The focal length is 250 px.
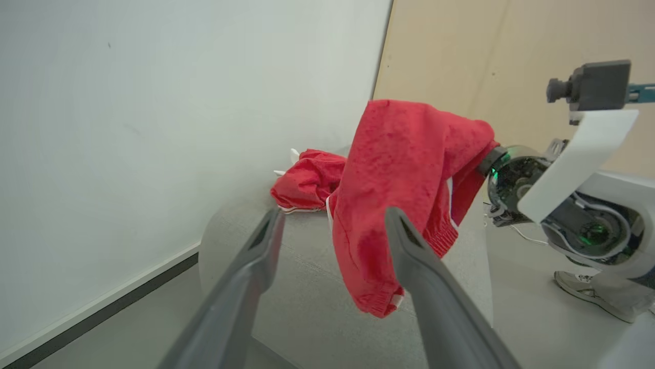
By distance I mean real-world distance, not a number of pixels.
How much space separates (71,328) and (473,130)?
0.831m

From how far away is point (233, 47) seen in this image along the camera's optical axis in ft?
2.162

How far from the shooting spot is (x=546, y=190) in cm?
16.2

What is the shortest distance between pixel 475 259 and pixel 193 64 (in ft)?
2.470

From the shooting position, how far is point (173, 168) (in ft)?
2.054

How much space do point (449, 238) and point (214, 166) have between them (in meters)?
0.699

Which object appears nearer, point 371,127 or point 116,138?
point 371,127

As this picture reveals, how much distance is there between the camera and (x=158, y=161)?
586 mm

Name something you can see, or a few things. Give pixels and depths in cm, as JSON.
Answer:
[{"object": "seat", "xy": [307, 287], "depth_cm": 40.4}, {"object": "shoe", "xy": [593, 298], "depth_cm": 81.8}]

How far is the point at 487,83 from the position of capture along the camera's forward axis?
4.288 feet

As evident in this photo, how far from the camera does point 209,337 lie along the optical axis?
58 millimetres

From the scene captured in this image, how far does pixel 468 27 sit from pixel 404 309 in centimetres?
151.5

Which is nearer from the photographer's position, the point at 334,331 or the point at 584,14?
the point at 334,331

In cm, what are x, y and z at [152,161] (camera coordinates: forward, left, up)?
(57.4, 41.2, 7.9)

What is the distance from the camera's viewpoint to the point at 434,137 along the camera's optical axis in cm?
20.1

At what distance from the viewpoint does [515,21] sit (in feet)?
3.800

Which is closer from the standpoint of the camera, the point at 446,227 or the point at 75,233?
the point at 446,227

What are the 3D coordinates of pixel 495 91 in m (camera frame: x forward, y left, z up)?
(1.301, -0.897, 0.553)
